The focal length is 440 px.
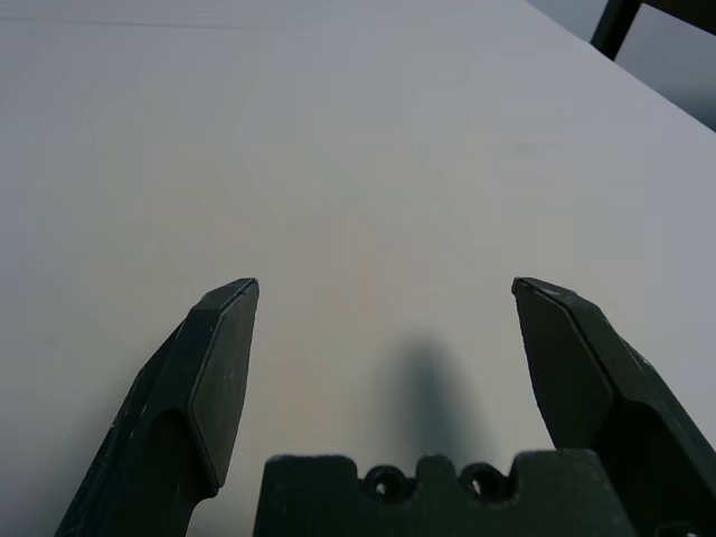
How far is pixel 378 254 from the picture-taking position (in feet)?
0.642

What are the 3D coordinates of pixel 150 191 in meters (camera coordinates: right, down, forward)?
(-0.099, -0.037, 0.216)

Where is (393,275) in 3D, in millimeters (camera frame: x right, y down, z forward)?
(18, 4, 187)

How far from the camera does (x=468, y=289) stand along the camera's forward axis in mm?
183

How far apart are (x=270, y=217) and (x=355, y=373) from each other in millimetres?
91

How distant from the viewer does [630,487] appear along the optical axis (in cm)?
7.8

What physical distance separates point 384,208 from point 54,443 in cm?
16.0

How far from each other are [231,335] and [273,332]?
0.198 ft

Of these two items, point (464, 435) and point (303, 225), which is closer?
point (464, 435)

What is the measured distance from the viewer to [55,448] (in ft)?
0.421

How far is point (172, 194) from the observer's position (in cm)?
21.6

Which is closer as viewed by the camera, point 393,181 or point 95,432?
point 95,432

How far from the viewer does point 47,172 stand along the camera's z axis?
0.722 feet

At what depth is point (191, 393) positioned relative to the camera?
3.15 inches

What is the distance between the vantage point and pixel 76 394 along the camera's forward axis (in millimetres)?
140

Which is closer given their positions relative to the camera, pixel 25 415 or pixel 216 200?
pixel 25 415

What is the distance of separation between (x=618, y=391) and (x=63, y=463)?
143 mm

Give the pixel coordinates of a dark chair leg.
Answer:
[616,21]
